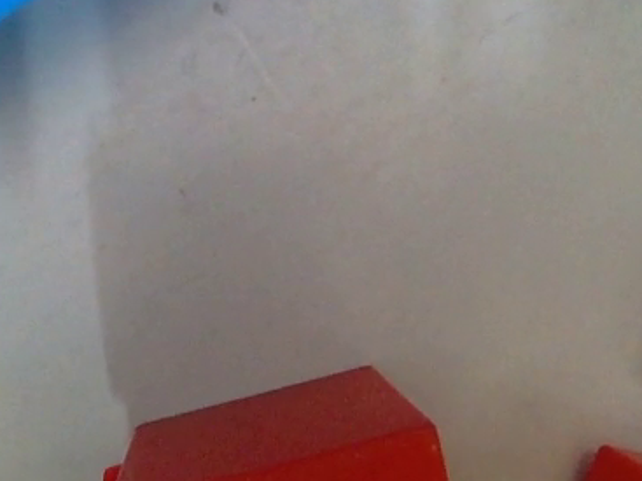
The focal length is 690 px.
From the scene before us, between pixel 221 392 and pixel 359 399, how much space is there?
0.02 meters

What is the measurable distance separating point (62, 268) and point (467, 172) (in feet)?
0.21

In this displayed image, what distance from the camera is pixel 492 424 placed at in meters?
0.11

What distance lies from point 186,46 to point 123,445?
0.201ft

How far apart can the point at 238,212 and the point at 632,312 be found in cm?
6.5

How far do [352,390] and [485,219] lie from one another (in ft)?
0.12

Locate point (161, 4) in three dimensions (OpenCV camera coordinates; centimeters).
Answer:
(-2.4, -3.5, 10.1)

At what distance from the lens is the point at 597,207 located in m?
0.11

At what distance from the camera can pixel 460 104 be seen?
109 mm

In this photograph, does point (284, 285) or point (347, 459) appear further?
point (284, 285)

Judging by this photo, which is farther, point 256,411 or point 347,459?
point 256,411

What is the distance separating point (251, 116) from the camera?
0.10 m

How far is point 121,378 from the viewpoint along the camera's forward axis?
0.336ft

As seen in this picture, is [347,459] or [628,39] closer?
[347,459]

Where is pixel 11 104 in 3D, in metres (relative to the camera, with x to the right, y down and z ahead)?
(-0.046, -0.020, 0.098)

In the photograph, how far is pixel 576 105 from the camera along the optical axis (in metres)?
0.11

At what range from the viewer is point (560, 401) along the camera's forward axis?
0.11 m

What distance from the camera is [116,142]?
101 mm

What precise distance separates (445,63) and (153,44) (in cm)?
4.4

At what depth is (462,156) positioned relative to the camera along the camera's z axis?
0.359ft

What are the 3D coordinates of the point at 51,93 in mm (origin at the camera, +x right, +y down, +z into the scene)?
(-40, -22, 99)
